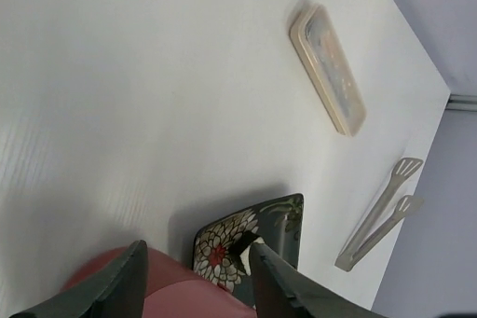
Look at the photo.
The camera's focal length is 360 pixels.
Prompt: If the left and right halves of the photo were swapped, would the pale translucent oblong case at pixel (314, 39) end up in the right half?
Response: No.

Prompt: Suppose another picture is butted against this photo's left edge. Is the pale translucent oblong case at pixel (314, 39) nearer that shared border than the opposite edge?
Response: No.

